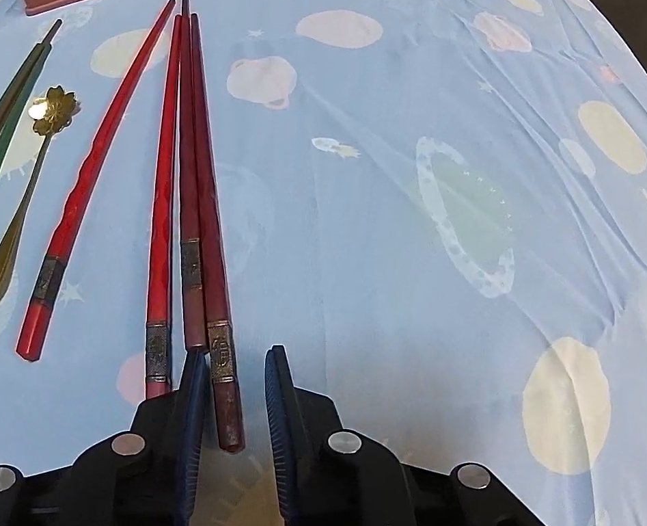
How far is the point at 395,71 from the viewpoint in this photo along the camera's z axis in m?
0.197

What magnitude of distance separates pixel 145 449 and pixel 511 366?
113mm

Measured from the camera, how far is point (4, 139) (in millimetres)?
169

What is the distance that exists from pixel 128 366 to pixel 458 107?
17.8 cm

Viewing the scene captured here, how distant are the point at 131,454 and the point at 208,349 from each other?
60 mm

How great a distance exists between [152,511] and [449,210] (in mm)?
139

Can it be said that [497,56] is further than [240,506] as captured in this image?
Yes

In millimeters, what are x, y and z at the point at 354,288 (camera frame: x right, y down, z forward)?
(11, 8, 140)

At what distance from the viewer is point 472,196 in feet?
0.529

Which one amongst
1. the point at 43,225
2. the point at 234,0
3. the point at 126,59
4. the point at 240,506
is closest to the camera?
the point at 240,506

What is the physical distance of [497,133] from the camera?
0.591 feet

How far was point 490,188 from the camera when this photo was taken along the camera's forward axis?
0.537ft

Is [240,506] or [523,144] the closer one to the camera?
[240,506]

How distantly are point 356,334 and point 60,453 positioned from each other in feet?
0.338

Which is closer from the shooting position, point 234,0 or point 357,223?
point 357,223

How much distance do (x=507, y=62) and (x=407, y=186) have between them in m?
0.125

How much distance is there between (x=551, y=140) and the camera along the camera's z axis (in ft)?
0.597

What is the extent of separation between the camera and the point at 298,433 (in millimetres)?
82

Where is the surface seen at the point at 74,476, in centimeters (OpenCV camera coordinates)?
(-4.2, 3.8, 5.8)

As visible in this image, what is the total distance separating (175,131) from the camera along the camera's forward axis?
17.2 cm

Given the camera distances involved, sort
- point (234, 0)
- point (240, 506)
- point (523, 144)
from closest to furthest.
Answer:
point (240, 506) → point (523, 144) → point (234, 0)

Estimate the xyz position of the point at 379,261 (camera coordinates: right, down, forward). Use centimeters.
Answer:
(1.9, 0.0, 14.6)

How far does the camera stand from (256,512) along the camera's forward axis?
10.4 centimetres
